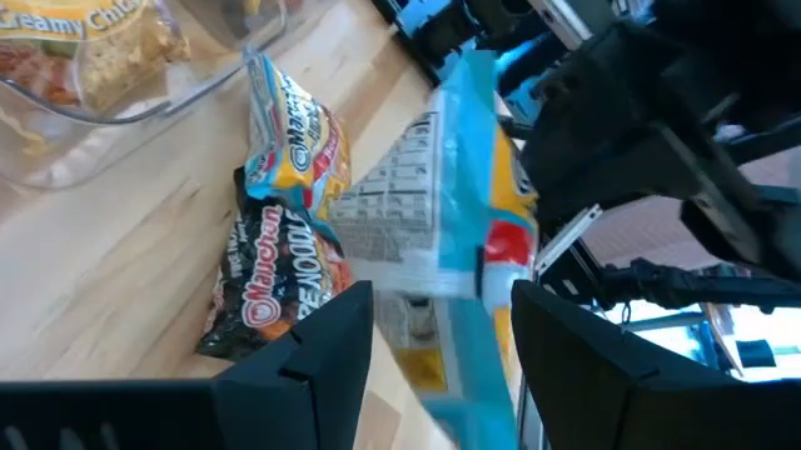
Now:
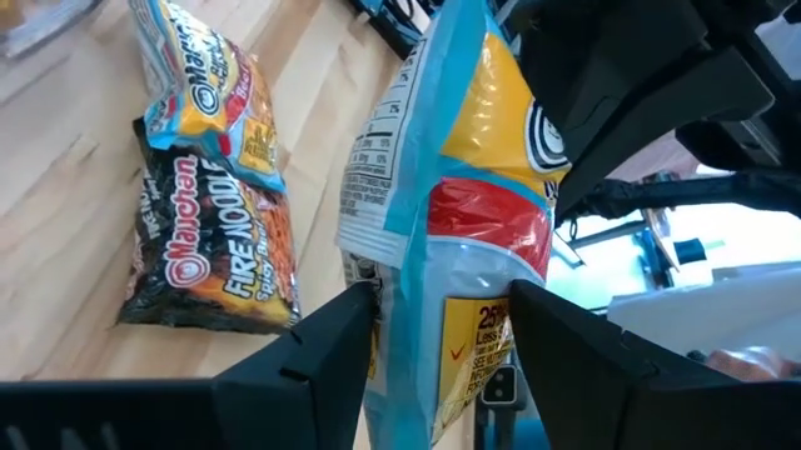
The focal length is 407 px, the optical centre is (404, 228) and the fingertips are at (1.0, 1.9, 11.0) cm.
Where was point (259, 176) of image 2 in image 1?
[332, 230]
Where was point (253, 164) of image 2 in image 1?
[328, 218]
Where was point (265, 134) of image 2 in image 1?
[343, 191]
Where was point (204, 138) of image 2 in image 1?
[292, 191]
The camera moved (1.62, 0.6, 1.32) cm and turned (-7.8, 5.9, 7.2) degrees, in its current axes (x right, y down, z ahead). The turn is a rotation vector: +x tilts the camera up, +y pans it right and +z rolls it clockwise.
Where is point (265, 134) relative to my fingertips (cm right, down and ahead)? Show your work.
Same point in image 1: (343, 191)
Lens distortion: small
Corrected for the turn = (343, 191) rotated by (7.8, -5.9, -7.2) degrees = (290, 144)
Shift in x = 290 − 265 = 25 px
Pixels from centre = 290 − 404 = -114 px
Depth = (focal length × move right − pixels from centre × move ahead) ÷ shift = (407 × 1.62 − (-114) × 1.32) ÷ 25 = (659.34 − (-150.48)) ÷ 25 = 809.82 ÷ 25 = 32.4 cm
Right of the camera = (x − centre x) × depth ÷ focal length = (265 − 404) × 32.4 ÷ 407 = -11.1 cm
Down from the camera = (y − centre y) × depth ÷ focal length = (134 − 228) × 32.4 ÷ 407 = -7.5 cm
From the fingertips = (right, down, depth) − fingertips = (-11.1, -7.5, 32.4) − (1.0, 1.9, 11.0) = (-12.1, -9.4, 21.4) cm
Between the fingers? no
